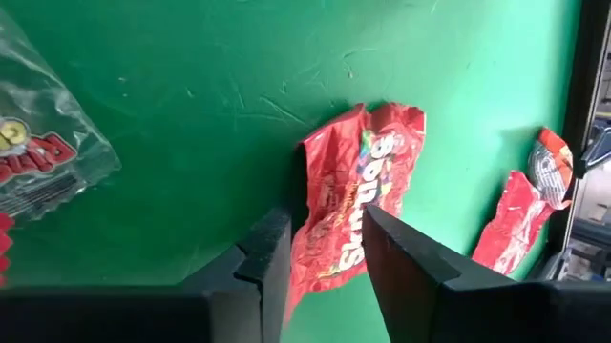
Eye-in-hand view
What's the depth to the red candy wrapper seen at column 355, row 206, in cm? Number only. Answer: 10.8
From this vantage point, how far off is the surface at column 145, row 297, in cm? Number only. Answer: 3.5
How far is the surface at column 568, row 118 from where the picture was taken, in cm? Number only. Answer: 27.3
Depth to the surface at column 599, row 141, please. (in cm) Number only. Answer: 29.3
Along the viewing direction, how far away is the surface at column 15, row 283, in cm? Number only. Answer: 6.3
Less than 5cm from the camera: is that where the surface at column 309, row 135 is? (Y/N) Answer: N
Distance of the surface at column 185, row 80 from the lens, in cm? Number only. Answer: 7.3
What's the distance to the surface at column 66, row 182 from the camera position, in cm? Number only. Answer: 6.4
